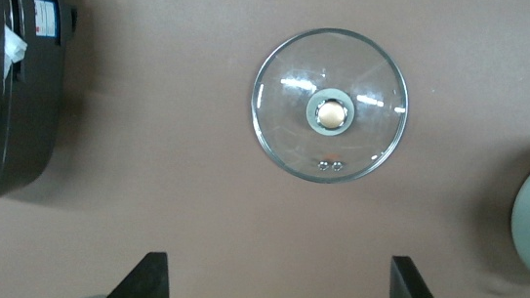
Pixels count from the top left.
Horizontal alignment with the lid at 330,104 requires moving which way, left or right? right
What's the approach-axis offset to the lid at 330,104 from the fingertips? 375 mm
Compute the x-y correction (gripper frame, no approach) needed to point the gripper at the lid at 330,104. 47 mm to the right, then 70 mm up
